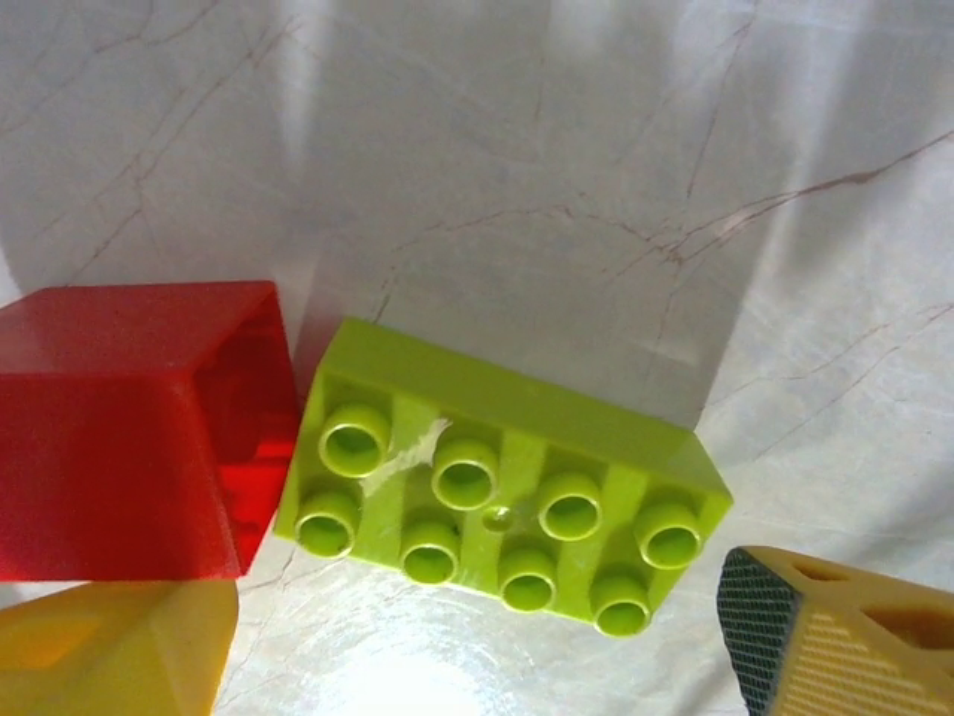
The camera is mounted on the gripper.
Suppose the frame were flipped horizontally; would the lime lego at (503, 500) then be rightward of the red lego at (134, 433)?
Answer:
no
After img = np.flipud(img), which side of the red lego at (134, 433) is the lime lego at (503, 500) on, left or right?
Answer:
right
